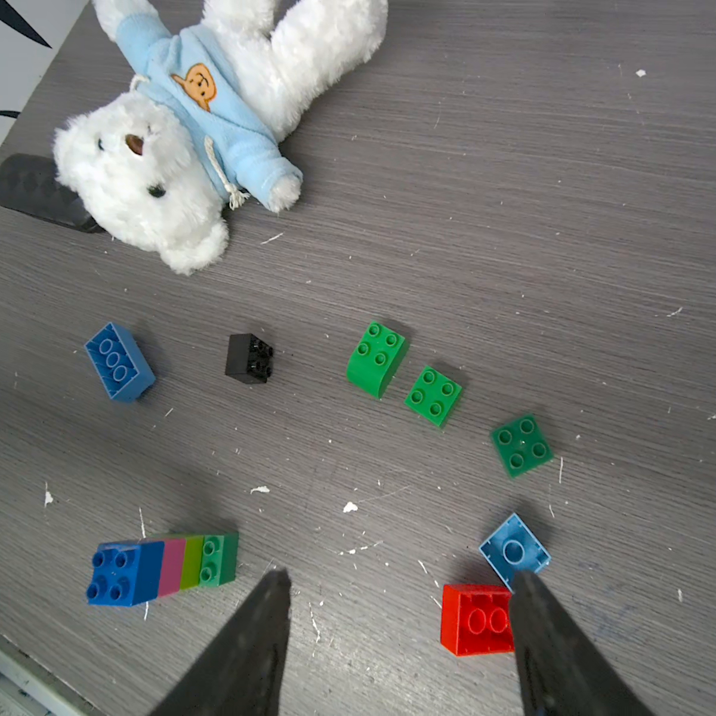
Operator: For the blue brick near <112, 349>, is its width over 0.052 meters?
Robot: Nope
Operator: How far is the blue square near <514, 550> from where the picture was taken? In meters, please. Just the number.
Robot: 0.252
Operator: From this vantage point, how far off is the blue brick near <112, 349>? In meters, please. Just the number.
Robot: 0.355
Operator: Taking depth into account, what's the distance between the blue square near <514, 550> and the blue brick near <112, 349>? In meters, please. Just the number.
Robot: 0.364
